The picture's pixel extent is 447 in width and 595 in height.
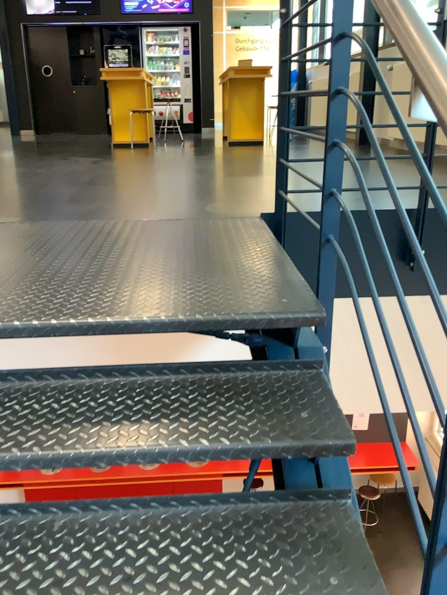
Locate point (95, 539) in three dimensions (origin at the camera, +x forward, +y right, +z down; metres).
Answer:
(1.14, -0.26, 0.50)

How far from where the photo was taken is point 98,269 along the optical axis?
5.96 ft

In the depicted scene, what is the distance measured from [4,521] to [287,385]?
714mm

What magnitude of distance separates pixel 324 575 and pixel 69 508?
21.7 inches

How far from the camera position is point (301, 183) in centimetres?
319

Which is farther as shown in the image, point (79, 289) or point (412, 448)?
point (79, 289)

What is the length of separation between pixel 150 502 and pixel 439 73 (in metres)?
1.00

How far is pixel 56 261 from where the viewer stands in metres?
1.92

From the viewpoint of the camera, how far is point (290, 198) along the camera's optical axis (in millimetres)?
3056

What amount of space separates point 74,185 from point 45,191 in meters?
0.23

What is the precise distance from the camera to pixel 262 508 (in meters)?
1.22

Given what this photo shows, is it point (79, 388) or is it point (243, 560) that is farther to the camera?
point (79, 388)

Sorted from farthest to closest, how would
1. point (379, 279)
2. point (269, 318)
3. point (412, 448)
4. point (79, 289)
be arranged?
point (379, 279) → point (79, 289) → point (269, 318) → point (412, 448)

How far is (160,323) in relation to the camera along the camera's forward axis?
136 cm

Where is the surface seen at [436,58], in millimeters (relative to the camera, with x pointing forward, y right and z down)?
(642, 245, -275)

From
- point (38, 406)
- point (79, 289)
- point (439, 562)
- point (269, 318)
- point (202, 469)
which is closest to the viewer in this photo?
point (439, 562)

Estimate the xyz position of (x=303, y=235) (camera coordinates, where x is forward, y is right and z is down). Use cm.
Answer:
(272, 39, -30)

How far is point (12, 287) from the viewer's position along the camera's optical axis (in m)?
1.64

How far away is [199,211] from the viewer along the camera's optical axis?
277 centimetres

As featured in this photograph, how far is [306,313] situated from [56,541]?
2.59 ft

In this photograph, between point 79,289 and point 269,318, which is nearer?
point 269,318

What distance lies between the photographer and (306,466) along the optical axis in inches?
50.4

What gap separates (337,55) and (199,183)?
229 centimetres
